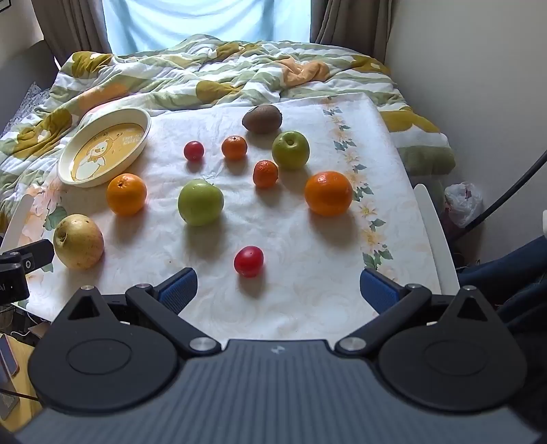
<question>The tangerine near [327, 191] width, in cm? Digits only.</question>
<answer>6</answer>
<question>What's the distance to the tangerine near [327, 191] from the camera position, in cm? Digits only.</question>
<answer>28</answer>
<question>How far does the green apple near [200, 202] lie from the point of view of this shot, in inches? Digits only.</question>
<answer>11</answer>
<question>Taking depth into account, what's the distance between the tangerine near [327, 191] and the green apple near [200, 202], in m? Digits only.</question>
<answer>0.14</answer>
